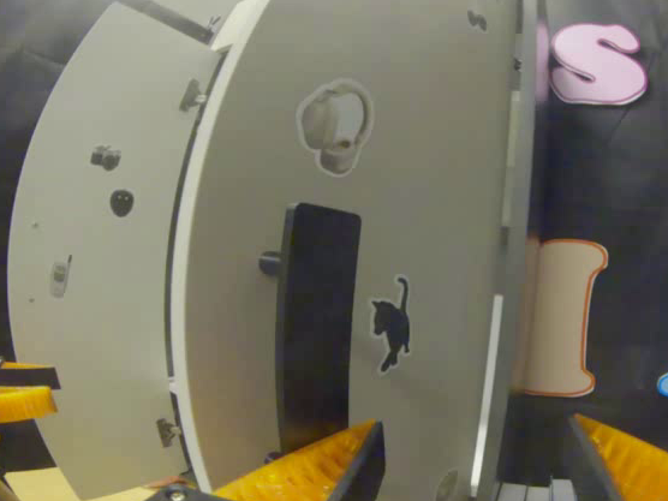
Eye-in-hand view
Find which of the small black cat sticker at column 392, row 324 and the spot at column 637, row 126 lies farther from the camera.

The spot at column 637, row 126 sits farther back.

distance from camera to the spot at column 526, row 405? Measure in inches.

Close to 22.8 inches.

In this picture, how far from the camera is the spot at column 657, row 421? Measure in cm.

Around 44.5 centimeters.

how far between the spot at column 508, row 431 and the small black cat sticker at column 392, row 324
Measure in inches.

They're about 8.9 inches apart.

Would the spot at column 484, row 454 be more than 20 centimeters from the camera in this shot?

Yes.

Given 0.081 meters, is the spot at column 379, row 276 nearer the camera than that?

No.

